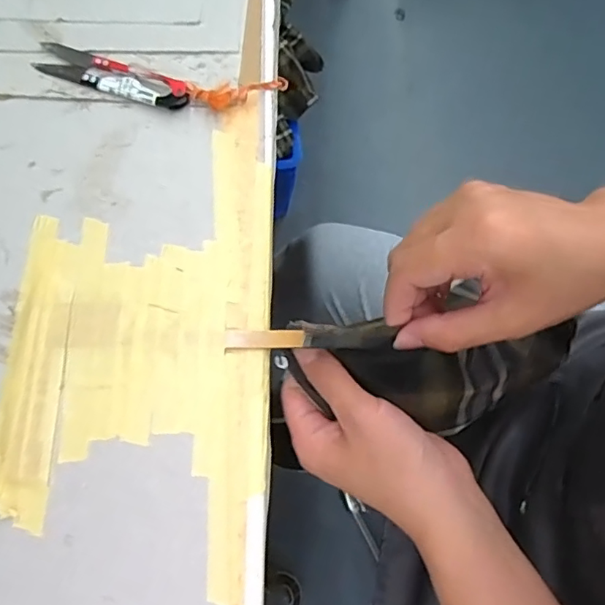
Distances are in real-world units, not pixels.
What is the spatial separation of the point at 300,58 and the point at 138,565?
97.9 cm

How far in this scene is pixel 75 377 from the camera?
0.281 meters

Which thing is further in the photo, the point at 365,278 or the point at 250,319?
the point at 365,278

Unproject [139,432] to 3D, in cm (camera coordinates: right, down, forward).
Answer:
(-8.2, 6.5, 27.4)

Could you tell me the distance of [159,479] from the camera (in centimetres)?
26.6

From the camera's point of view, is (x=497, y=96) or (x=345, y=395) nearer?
(x=345, y=395)

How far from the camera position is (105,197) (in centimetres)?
31.8

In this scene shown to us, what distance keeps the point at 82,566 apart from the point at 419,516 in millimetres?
160

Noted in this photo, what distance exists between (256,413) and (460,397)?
0.408 feet

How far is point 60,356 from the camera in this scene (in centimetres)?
28.4

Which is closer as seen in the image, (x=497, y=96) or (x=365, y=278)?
(x=365, y=278)

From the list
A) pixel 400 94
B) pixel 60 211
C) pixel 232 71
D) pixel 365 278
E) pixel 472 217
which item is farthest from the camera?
pixel 400 94

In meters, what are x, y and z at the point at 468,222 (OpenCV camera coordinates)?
(0.074, -0.035, 0.243)

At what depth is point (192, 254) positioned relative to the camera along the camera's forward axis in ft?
1.011

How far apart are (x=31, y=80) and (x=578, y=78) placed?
150.9 cm

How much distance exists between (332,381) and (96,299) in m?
0.135

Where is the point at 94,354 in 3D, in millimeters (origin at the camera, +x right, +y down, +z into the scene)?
(-108, 27, 285)

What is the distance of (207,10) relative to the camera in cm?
36.5

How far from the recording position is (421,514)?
0.266 m

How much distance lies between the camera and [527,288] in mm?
247

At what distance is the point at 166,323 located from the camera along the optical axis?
293 mm

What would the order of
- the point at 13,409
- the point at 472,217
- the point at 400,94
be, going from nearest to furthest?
1. the point at 472,217
2. the point at 13,409
3. the point at 400,94

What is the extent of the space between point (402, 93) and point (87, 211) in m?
1.227
